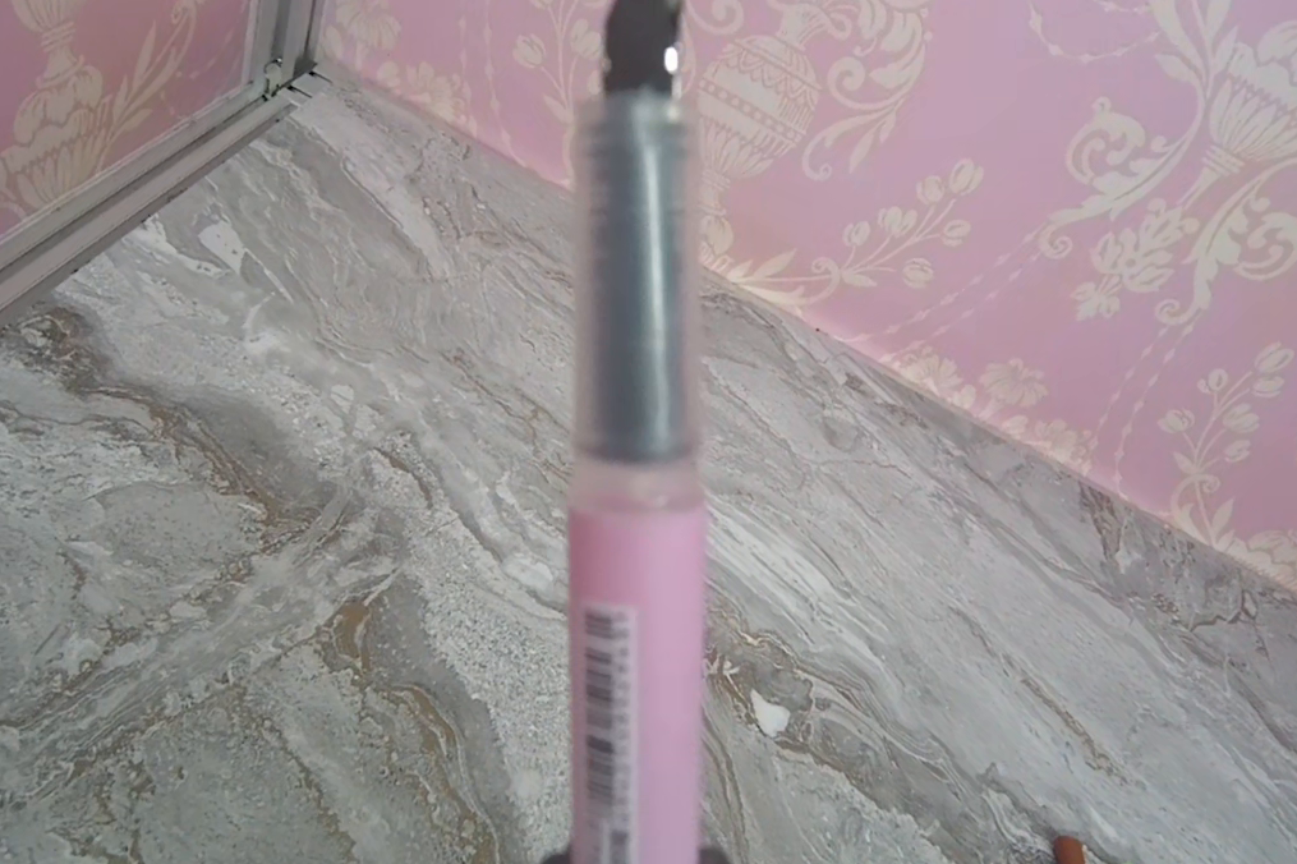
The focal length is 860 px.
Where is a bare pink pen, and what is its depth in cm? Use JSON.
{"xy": [636, 504], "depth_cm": 6.6}
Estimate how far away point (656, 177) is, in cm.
6.5
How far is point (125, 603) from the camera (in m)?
0.317
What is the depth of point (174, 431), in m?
0.372
